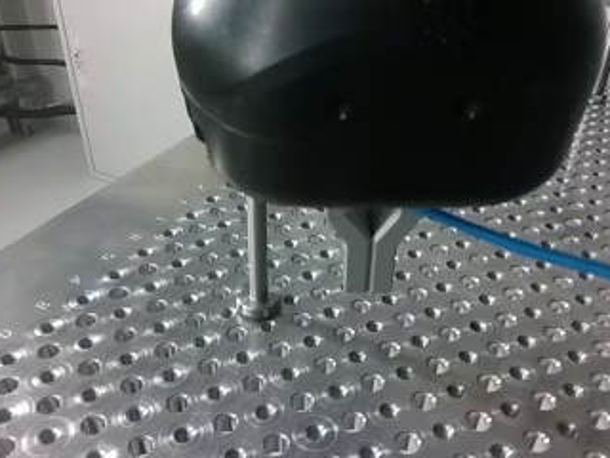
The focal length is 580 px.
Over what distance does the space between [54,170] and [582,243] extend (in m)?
1.765

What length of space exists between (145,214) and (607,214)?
260 millimetres

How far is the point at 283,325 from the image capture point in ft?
0.802

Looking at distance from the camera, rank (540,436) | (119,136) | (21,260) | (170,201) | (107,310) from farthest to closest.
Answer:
(119,136), (170,201), (21,260), (107,310), (540,436)

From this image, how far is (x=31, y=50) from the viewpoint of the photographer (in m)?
1.873

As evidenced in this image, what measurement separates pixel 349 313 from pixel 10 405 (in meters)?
0.133

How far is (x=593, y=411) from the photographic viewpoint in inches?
8.24

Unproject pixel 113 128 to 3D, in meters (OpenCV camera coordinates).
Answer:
(-0.530, -0.277, 1.632)

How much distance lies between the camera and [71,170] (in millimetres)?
1804

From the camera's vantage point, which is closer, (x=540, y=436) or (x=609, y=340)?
(x=540, y=436)

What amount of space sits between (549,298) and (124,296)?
19.2 centimetres

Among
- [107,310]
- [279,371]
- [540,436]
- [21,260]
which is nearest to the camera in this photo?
[540,436]

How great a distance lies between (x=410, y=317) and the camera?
25.1cm

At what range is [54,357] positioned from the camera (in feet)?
0.742

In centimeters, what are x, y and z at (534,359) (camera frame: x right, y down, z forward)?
(9.2, 5.3, 23.0)

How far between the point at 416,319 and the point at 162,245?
130mm

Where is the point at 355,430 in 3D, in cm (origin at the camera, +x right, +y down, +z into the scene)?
(1.8, 7.0, 20.0)

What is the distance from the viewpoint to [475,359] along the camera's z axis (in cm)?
23.2

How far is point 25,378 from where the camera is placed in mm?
217

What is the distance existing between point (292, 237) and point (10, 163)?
1.796 metres

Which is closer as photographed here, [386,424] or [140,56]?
[386,424]

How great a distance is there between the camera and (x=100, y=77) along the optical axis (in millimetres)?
1559
